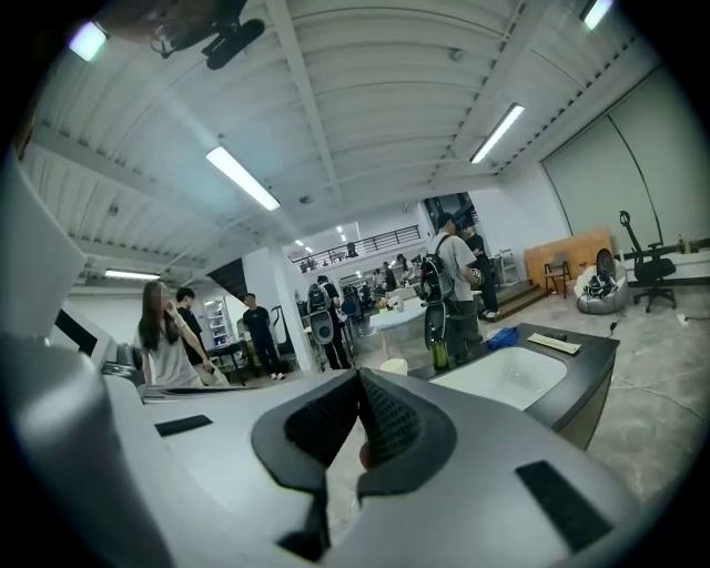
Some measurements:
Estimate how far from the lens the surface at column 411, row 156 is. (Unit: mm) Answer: 2253 mm.
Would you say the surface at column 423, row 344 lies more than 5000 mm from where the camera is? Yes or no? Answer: No.
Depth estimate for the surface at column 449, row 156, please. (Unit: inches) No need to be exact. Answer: 90 in.
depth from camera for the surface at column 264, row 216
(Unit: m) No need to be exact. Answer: 2.73 m.
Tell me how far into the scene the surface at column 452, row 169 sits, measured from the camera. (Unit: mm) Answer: 2715 mm.
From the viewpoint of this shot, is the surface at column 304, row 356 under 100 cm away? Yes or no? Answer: No.
